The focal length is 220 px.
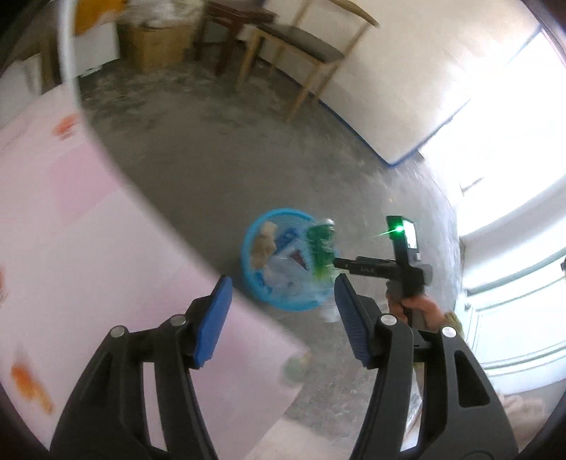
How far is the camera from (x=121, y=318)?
11.7 centimetres

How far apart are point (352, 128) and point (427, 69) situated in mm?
636

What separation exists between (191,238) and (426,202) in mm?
1503

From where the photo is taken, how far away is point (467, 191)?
75.42 inches

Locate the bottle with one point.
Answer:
(320, 248)

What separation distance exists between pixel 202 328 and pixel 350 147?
1.26m

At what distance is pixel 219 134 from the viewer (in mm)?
827

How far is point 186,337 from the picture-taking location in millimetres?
66

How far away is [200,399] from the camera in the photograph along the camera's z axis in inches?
4.47

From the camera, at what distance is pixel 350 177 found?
1.04 meters

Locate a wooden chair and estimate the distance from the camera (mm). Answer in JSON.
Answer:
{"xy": [301, 46], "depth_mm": 681}

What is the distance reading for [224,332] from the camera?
0.15 m

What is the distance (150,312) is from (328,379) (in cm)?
69.2

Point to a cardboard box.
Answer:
(156,46)

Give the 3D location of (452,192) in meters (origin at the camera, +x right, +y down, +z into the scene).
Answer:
(1.733, -0.348, 1.742)

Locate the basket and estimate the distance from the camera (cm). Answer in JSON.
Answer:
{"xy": [255, 283], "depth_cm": 44.9}

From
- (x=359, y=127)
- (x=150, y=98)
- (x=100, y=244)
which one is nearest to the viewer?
(x=100, y=244)

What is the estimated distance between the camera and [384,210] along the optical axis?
105.3cm

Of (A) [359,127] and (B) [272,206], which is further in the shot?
(A) [359,127]

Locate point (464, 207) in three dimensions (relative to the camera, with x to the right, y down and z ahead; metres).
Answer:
(1.983, -0.199, 1.784)

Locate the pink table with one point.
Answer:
(71,248)

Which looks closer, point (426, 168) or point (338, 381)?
point (338, 381)
